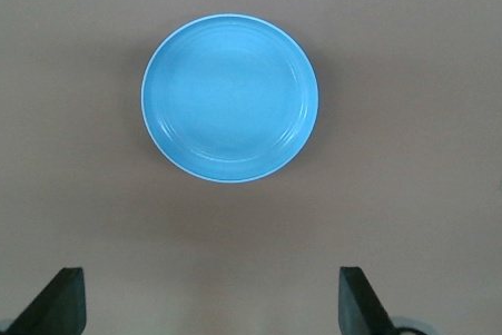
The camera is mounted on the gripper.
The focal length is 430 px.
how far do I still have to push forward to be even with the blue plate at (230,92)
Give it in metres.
about 0.340 m
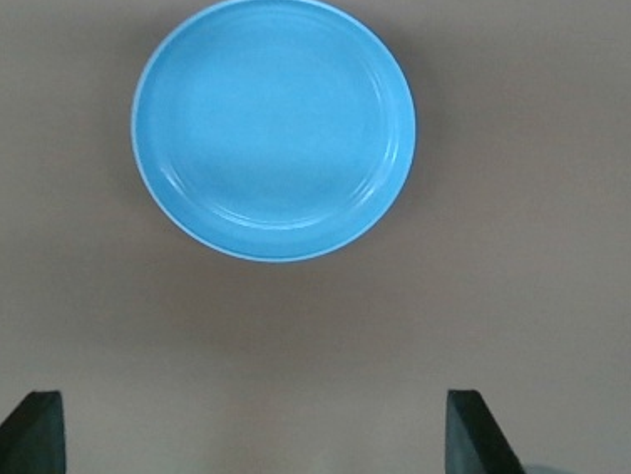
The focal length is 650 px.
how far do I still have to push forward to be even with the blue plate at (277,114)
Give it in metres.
about 0.310 m
